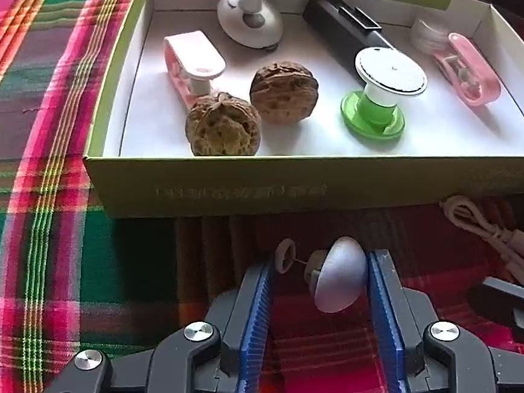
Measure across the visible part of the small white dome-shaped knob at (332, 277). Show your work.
Actual span ≈ 2.0 cm
Edges: (309, 290), (366, 260)
Span in the image = √((366 - 309)² + (290 - 260)²) = 64 px
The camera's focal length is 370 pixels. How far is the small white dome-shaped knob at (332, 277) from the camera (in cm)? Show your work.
Depth = focal length × actual span / span in the image = 370 × 2.0 / 64 = 11.6 cm
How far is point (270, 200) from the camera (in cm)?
13.0
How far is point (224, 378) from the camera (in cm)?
6.9
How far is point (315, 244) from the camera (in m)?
0.139
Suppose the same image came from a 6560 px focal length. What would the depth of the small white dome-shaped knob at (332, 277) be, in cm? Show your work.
Depth = focal length × actual span / span in the image = 6560 × 2.0 / 64 = 205.0 cm
